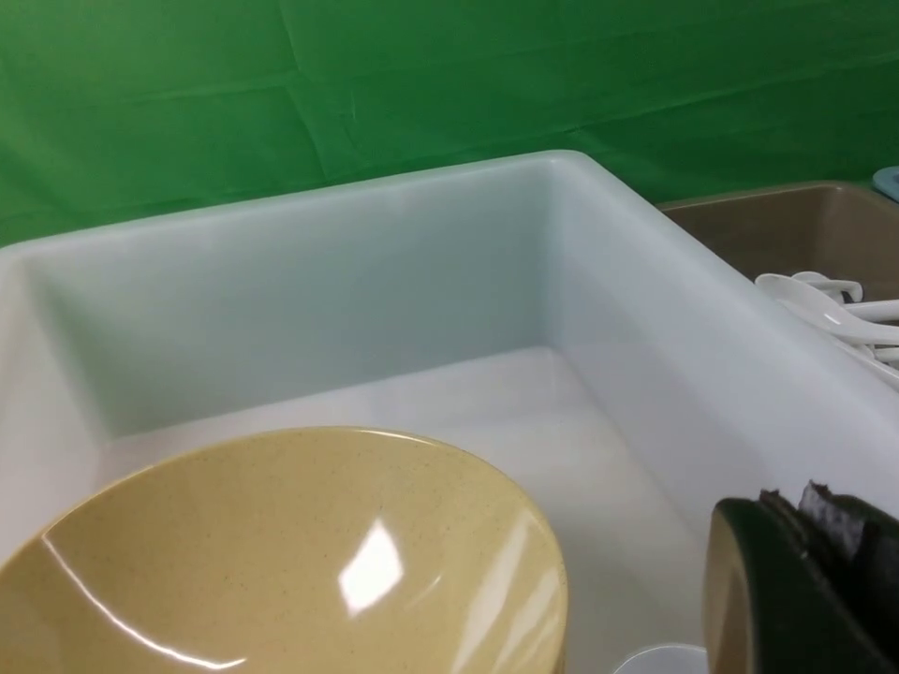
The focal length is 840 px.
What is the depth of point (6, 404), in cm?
46.0
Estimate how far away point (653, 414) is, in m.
0.51
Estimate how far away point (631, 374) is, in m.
0.52
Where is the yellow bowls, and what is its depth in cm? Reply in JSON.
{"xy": [284, 551], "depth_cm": 40.5}
